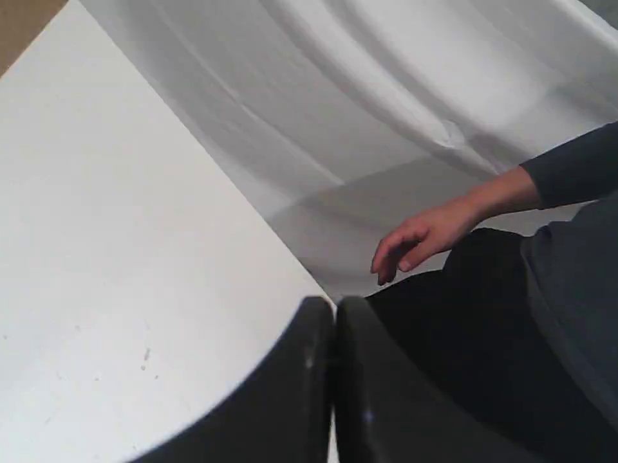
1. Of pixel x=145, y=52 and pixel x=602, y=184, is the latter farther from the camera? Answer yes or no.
no
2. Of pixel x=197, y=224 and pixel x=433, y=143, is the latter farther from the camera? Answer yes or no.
yes
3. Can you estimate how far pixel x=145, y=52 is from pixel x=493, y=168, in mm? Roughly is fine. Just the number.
686
